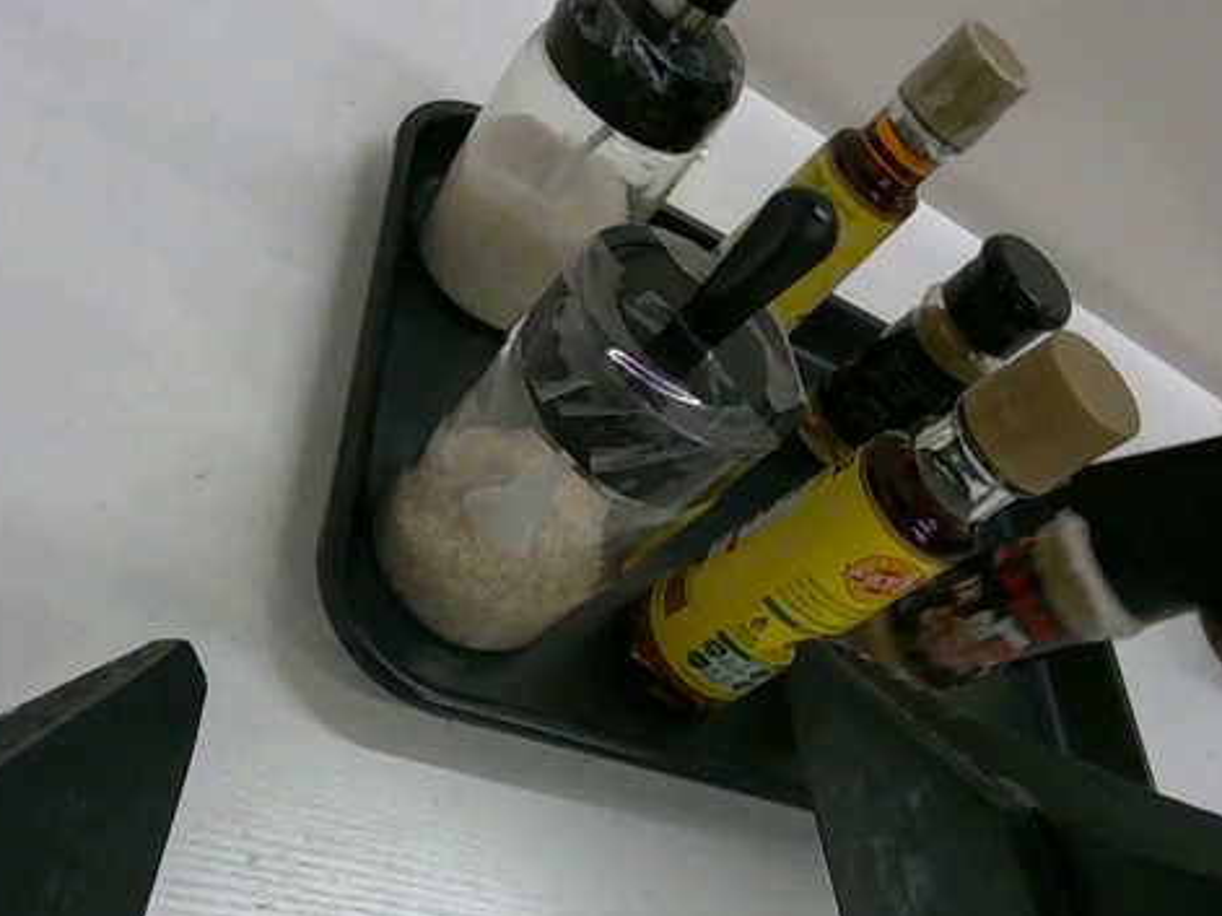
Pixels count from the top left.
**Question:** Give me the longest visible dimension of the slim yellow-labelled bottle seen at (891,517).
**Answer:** 149mm

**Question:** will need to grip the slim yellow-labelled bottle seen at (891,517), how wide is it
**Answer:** 35mm

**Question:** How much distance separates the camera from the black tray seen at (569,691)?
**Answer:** 298mm

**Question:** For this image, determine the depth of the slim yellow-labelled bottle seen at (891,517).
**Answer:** 241mm

